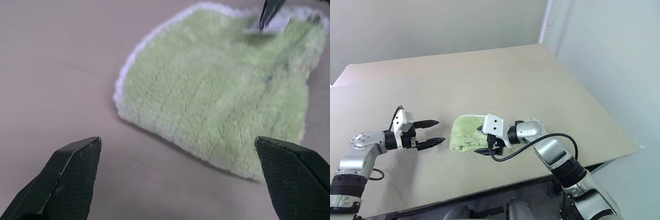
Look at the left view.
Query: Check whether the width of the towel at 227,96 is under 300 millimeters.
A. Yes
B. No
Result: A.
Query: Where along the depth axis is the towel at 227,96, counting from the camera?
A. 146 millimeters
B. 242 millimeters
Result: A.
